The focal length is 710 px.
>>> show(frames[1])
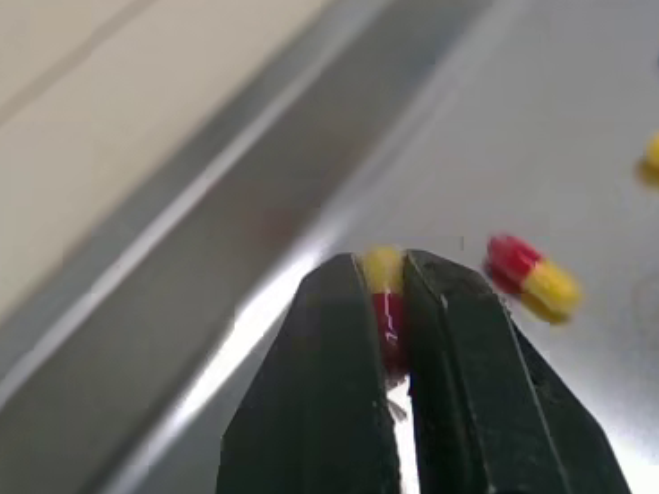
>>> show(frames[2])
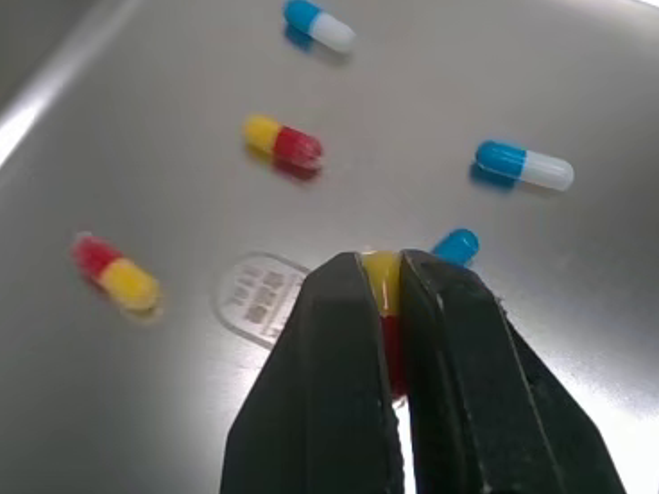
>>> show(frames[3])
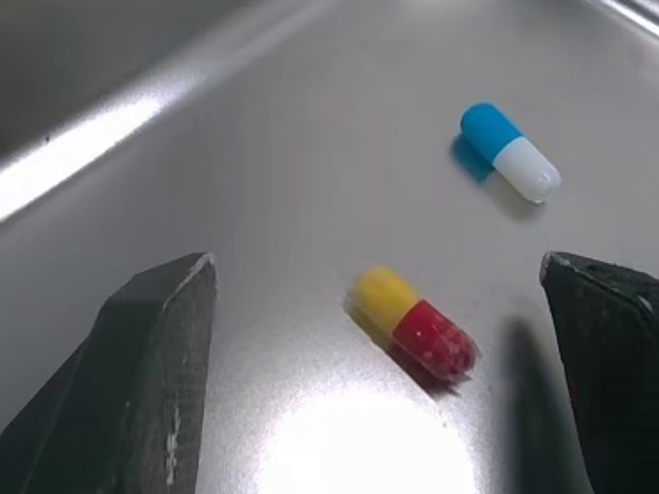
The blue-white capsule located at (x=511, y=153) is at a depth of twelve centimetres.
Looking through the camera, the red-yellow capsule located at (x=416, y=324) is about ten centimetres away.
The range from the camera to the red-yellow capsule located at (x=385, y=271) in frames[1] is eleven centimetres.
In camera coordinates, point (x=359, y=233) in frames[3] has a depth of twelve centimetres.
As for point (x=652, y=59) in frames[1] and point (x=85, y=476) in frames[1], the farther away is point (x=652, y=59) in frames[1].
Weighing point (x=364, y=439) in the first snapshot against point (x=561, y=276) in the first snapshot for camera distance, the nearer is point (x=364, y=439) in the first snapshot.
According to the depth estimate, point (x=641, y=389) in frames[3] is eight centimetres from the camera.
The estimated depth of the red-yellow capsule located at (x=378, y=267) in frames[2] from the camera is ten centimetres.
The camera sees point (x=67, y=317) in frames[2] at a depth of fifteen centimetres.
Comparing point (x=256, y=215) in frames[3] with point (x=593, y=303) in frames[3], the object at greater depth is point (x=256, y=215) in frames[3].
